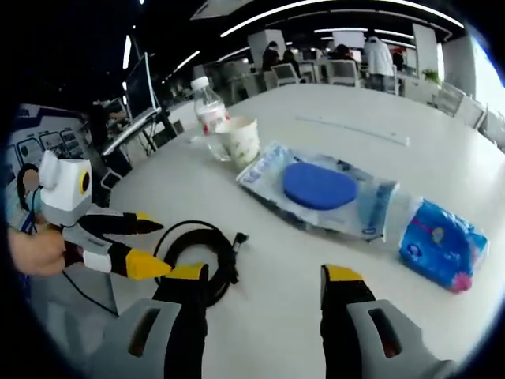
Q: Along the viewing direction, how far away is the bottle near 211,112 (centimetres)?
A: 26.3 centimetres.
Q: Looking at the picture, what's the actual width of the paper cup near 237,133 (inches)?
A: 2.3 inches.
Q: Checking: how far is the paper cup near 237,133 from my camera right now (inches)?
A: 9.2 inches.
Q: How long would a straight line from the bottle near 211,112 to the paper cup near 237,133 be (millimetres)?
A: 83 millimetres.
